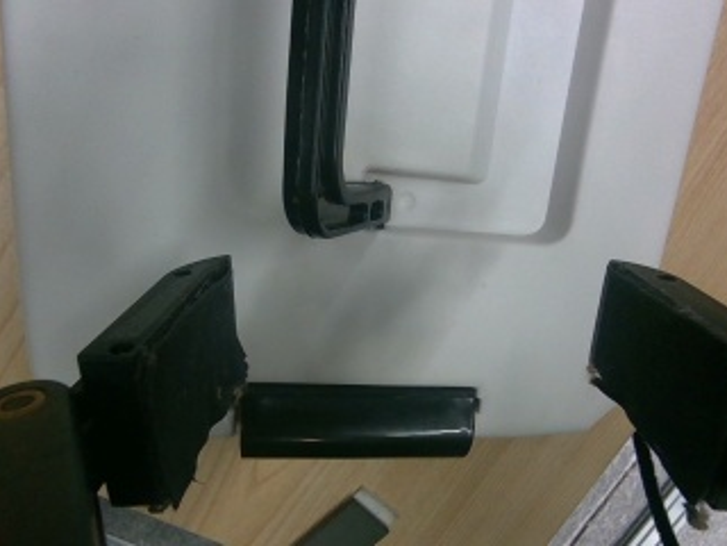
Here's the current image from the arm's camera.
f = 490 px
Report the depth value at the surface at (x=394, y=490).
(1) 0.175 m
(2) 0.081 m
1
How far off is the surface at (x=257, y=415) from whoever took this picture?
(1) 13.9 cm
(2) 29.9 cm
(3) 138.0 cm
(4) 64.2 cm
1
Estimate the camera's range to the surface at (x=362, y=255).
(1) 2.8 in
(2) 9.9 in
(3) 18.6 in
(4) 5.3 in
4
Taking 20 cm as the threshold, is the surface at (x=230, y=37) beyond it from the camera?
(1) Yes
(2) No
2
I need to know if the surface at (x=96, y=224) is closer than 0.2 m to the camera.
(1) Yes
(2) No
1
